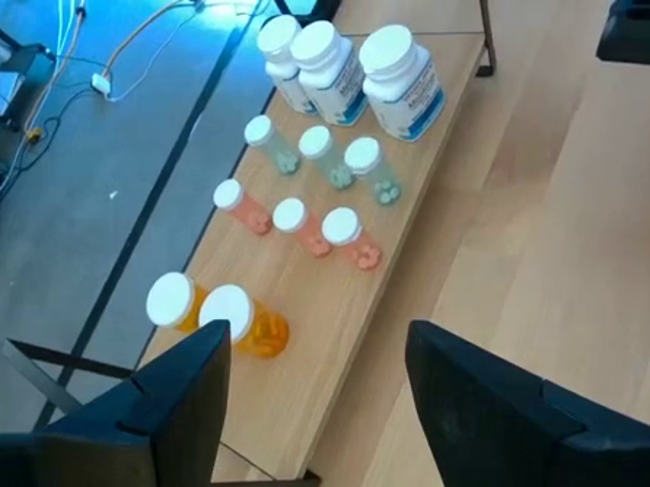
If this photo were flipped horizontally, which side of the white bottle at pixel (402, 86) would the small medicine bottle at pixel (260, 330) appear on, right or left?
Answer: Right.
To get the white cap at pixel (228, 305) sliding toward the white bottle at pixel (402, 86), which side of it do I hit, right or left, camera view?
Answer: Left.
